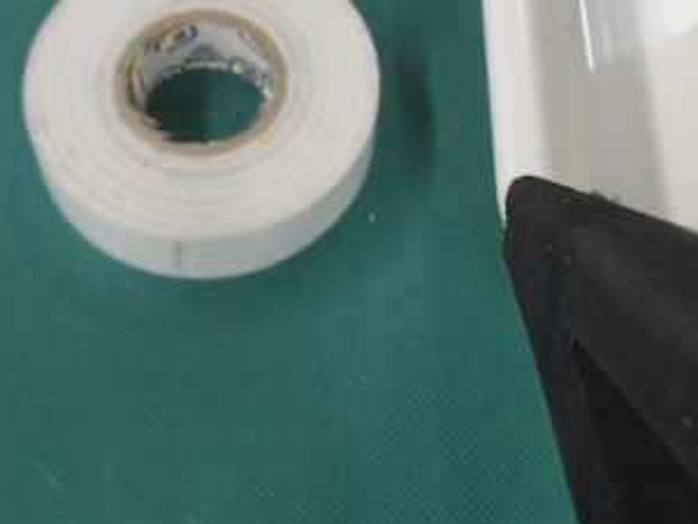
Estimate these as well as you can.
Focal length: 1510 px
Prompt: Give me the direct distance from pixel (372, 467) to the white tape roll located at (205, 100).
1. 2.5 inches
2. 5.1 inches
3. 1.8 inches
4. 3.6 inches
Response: 4

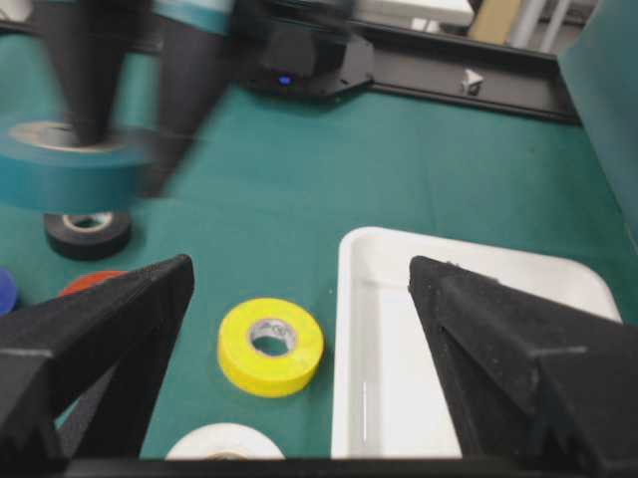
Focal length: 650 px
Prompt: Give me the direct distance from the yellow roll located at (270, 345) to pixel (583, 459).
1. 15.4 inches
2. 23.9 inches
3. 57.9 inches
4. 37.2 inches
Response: 1

